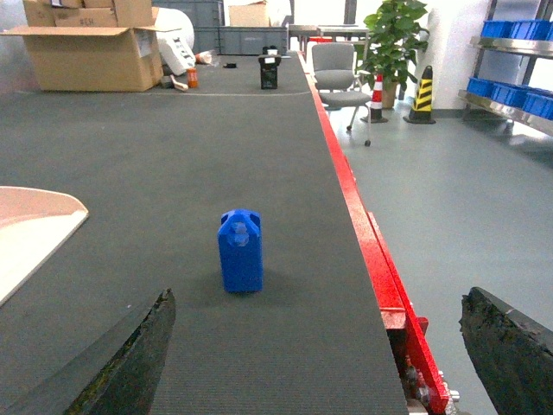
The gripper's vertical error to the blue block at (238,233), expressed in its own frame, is 0.14 meters down.
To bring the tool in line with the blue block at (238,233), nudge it left.
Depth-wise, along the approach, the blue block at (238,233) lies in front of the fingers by 0.24 meters.
